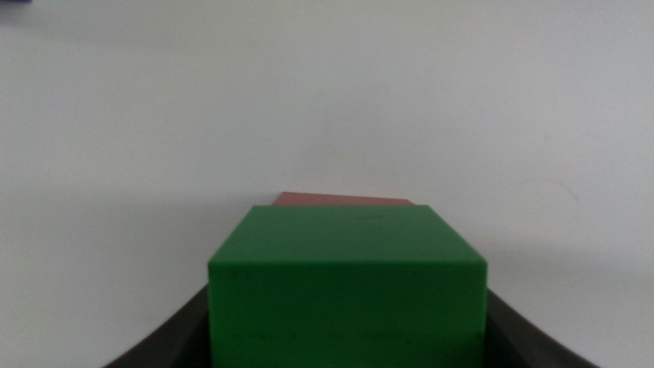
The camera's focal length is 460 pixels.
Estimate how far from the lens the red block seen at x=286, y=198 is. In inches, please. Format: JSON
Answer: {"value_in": 6.5}
